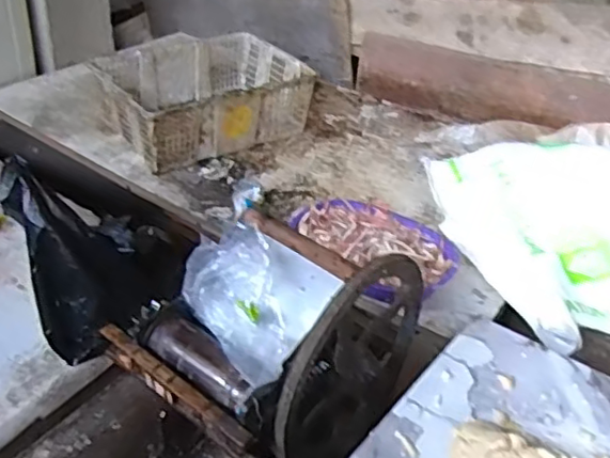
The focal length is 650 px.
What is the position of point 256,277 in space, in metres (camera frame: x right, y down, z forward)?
(-0.058, 0.055, 0.777)

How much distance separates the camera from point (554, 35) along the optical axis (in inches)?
61.98

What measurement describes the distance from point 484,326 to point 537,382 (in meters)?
0.098

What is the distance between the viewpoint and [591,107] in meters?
1.621

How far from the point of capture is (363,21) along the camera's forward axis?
179.0 cm

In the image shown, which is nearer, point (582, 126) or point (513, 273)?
point (513, 273)

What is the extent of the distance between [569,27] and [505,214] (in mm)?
623

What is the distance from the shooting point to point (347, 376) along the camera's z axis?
0.719 metres

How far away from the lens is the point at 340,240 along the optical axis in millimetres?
1174

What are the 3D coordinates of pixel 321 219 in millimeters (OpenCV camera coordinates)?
(29, -21, 1221)

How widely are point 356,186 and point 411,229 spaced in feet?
0.961

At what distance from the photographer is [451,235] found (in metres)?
1.258

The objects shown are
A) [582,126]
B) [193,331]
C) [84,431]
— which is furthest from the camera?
[582,126]

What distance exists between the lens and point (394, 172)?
151.9 centimetres

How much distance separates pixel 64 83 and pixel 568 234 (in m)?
1.330

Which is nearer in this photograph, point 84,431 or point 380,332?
point 380,332

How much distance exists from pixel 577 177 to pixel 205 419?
827mm

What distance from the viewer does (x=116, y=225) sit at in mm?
992

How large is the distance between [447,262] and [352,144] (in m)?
0.553

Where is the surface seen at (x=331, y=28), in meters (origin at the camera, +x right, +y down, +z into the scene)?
(0.075, -0.579, 1.847)

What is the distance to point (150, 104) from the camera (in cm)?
166.4

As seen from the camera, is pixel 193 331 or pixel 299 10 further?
pixel 299 10

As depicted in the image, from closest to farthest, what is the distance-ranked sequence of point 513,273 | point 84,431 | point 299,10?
point 84,431 < point 513,273 < point 299,10
